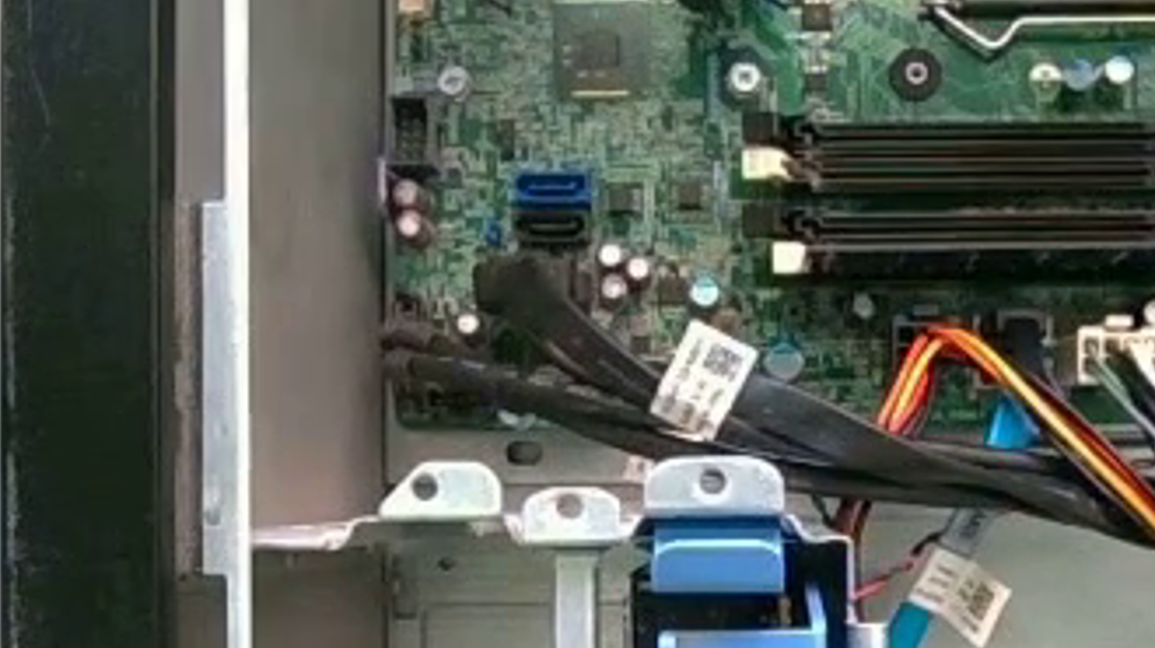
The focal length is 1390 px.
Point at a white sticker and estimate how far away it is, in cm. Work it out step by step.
Position in the image: (712, 366)
Opposite edges: (677, 432), (725, 335)
Span in the image = √((725 − 677)² + (432 − 335)²) = 108 px
Physical span ≈ 2.0 cm
Depth = focal length × physical span ÷ span in the image = 1390 × 2.0 ÷ 108 = 25.7 cm
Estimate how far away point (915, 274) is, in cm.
30.8
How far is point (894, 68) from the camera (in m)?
0.314
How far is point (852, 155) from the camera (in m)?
0.304
